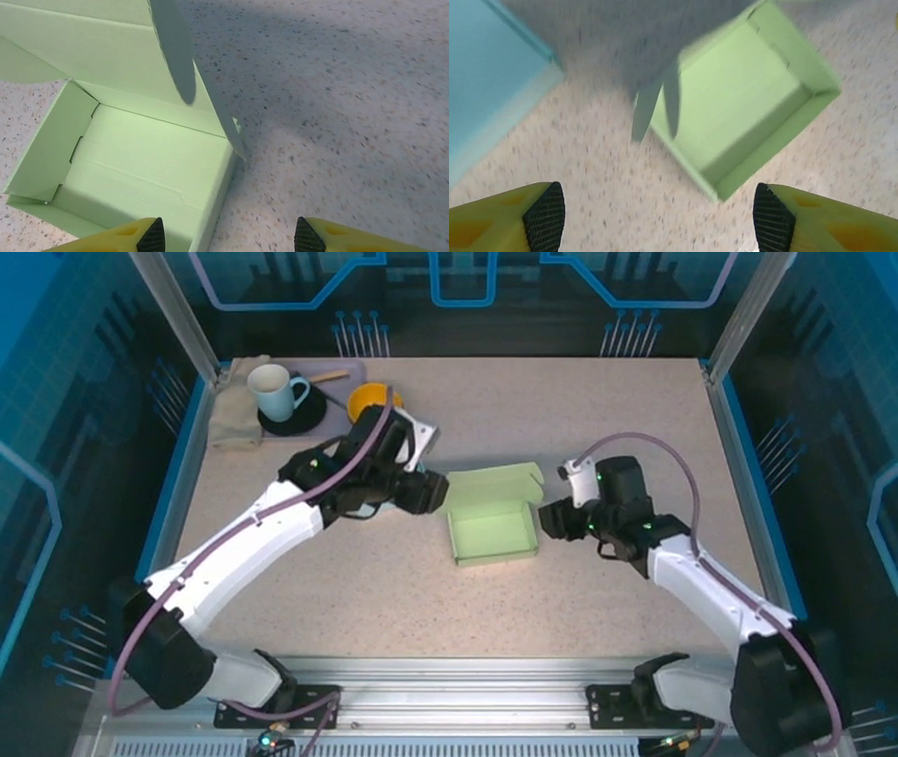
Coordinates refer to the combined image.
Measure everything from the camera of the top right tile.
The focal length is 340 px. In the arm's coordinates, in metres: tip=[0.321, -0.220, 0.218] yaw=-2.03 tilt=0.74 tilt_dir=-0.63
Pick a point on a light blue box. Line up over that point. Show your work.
Light blue box: at (454, 86)
Where the gripper would land: (622, 176)
Error right in the image ≈ -0.129 m
Error up in the image ≈ 0.065 m
Image right, in the arm's axes = (cos(yaw), sin(yaw)) = (cos(-2.03), sin(-2.03)) = (-0.443, -0.896)
Image up, in the arm's axes = (-sin(yaw), cos(yaw)) = (0.896, -0.443)
Move = error right * image right + error up * image up = -0.129 * (-0.443, -0.896) + 0.065 * (0.896, -0.443) = (0.115, 0.087) m
Target = tip + move = (0.321, -0.220) + (0.115, 0.087) = (0.436, -0.133) m
Length of the move = sqrt(0.115^2 + 0.087^2) = 0.144 m
Lined up already (within 0.02 m)? 0.144 >= 0.02, so no
